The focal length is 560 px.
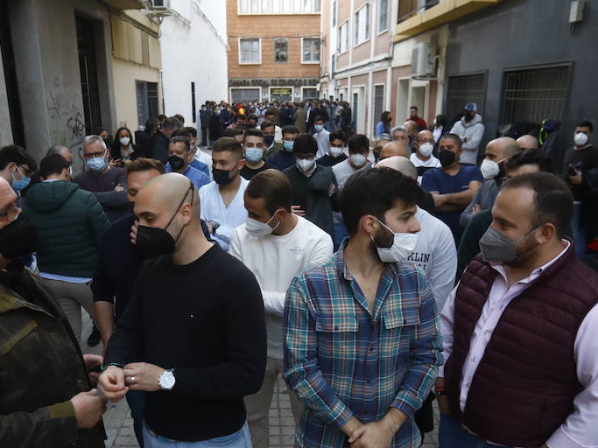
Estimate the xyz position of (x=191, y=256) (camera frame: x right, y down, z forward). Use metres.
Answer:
(-0.40, 0.13, 2.04)

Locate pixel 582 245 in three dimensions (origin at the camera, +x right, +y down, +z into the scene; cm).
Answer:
(353, 30, 721)

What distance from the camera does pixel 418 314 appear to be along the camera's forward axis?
2122 millimetres

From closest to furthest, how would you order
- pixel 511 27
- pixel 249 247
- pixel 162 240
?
pixel 162 240 < pixel 249 247 < pixel 511 27

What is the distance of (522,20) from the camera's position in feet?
34.6

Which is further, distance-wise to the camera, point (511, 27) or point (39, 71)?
point (511, 27)

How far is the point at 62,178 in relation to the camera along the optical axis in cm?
437

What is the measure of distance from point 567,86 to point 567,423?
25.9 ft

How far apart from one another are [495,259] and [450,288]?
1476 millimetres

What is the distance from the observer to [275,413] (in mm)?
4250

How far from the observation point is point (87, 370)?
211 centimetres

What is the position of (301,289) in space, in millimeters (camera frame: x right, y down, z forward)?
(7, 251, 2092)

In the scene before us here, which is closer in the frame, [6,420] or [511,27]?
[6,420]

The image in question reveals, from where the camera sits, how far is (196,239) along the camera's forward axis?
2.06 metres

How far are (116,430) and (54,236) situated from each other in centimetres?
147

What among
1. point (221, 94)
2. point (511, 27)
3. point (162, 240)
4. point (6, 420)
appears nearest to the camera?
point (6, 420)

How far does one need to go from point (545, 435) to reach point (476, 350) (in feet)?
1.29

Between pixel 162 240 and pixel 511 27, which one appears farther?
pixel 511 27

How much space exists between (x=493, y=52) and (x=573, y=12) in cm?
341

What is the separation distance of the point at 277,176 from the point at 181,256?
3.40ft

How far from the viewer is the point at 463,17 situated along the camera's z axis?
13548 mm

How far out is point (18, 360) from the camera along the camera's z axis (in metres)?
1.73

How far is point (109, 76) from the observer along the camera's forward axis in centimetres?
1228
